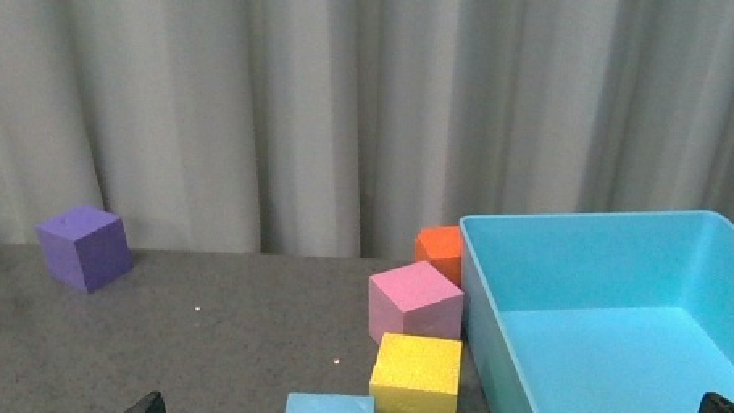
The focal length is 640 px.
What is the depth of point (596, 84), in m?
0.611
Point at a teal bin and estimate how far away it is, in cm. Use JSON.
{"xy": [607, 321], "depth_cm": 60.4}
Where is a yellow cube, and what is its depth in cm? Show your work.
Position in the image: (417, 375)
Opposite edges: (370, 391), (456, 399)
Span in pixels = √((456 − 370)² + (399 − 391)²) = 86 px
Real span ≈ 5.8 cm
Depth = focal length × real span ÷ span in pixels = 640 × 5.8 ÷ 86 = 43.2 cm
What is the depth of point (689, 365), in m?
0.548
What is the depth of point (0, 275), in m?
0.677
